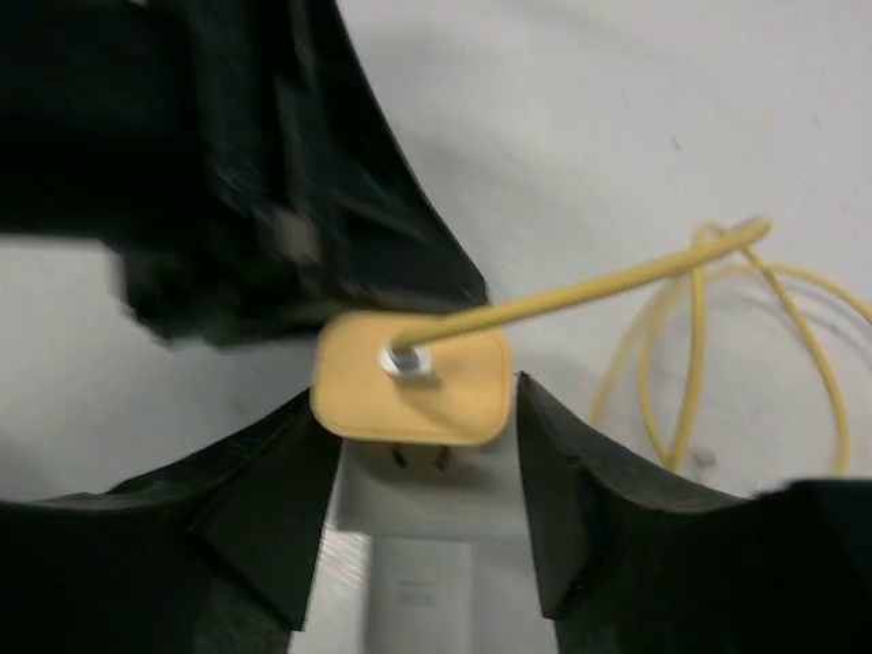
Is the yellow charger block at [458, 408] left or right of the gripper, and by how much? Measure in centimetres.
right 0.8
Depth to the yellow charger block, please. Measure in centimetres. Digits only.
11.7
